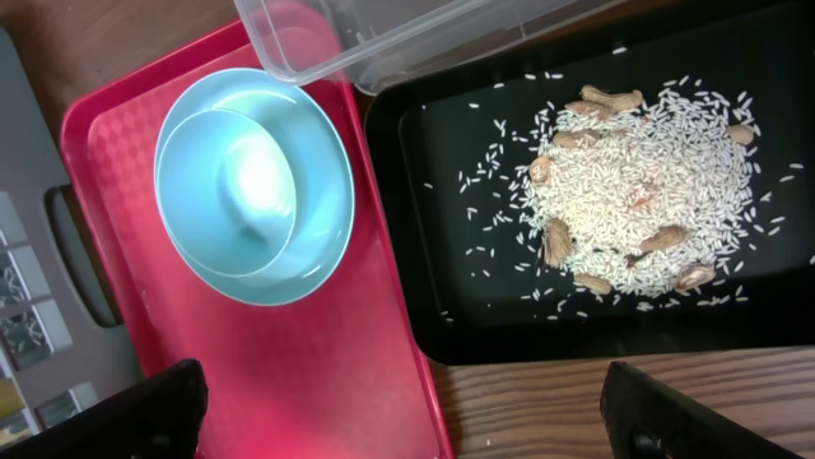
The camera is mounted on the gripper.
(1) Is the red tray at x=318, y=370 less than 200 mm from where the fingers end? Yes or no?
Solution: no
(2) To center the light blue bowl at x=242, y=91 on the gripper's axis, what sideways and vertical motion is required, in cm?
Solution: left: 12.4 cm, up: 3.6 cm
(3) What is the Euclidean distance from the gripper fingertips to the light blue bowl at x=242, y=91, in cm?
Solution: 28.7 cm
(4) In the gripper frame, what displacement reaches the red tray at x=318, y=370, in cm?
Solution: left: 7.5 cm, down: 19.1 cm, forward: 20.5 cm
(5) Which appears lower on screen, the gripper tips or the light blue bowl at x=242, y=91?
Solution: the gripper tips
